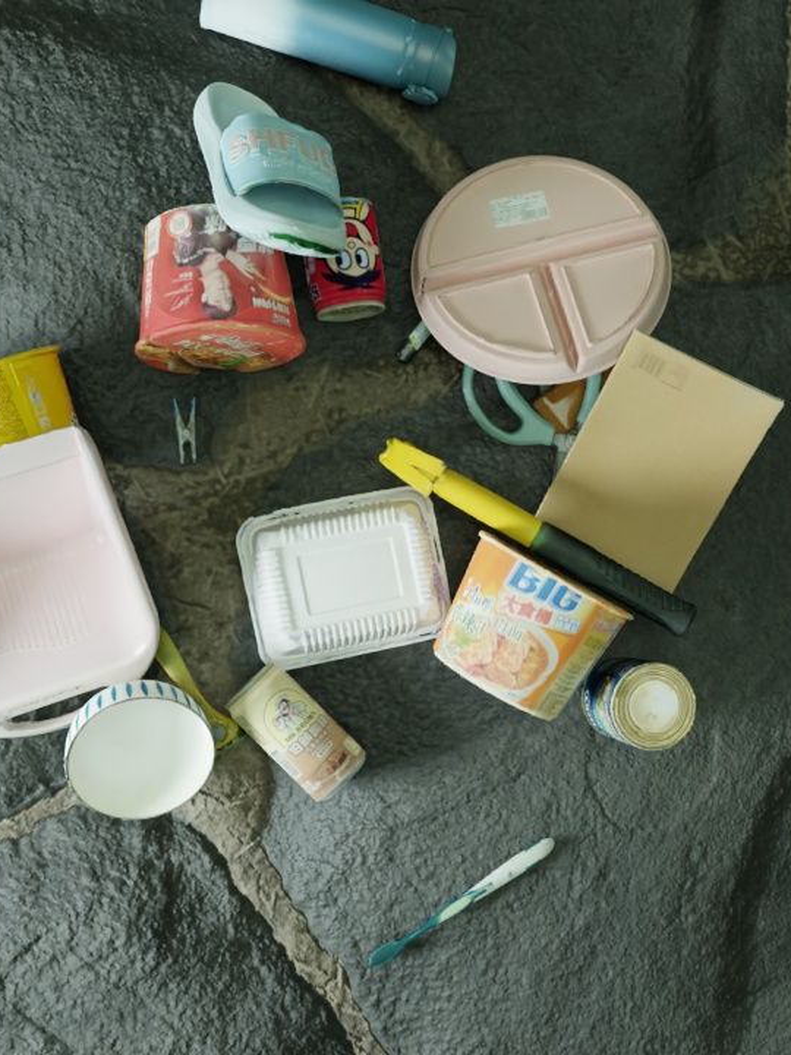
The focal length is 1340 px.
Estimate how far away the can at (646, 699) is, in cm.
116.8
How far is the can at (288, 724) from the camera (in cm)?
113.6
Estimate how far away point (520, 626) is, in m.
1.085
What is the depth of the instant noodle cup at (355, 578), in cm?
115.1
